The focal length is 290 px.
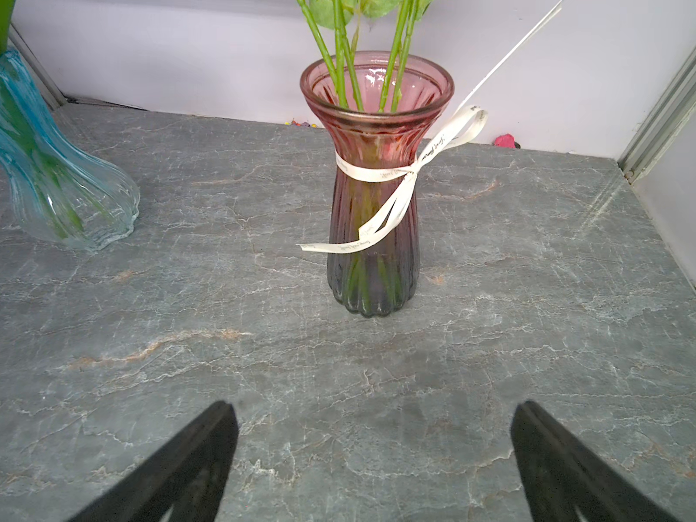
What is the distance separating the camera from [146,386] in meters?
0.296

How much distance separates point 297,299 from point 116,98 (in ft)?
2.109

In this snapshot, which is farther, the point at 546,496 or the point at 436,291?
the point at 436,291

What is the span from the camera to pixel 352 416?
269mm

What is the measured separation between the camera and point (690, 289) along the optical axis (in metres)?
0.322

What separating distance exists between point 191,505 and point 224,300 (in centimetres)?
28.2

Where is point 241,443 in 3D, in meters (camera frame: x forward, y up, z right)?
(0.263, -0.145, -0.090)

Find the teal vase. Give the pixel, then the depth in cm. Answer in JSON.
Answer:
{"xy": [41, 158], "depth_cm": 33.3}

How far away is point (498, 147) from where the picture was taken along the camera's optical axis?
20.51 inches

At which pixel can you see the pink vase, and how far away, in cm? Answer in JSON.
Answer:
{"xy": [373, 203], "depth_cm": 21.9}

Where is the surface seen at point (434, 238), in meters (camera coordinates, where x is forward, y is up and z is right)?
(0.391, 0.029, 0.120)

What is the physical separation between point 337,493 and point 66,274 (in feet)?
1.296

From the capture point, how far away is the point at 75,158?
13.94 inches

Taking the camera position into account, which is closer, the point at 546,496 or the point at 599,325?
the point at 546,496

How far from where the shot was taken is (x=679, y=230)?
0.396m

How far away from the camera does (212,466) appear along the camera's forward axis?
0.090m

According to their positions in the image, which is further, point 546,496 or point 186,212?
point 186,212

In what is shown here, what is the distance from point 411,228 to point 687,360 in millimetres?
318

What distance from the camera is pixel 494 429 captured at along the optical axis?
253 mm
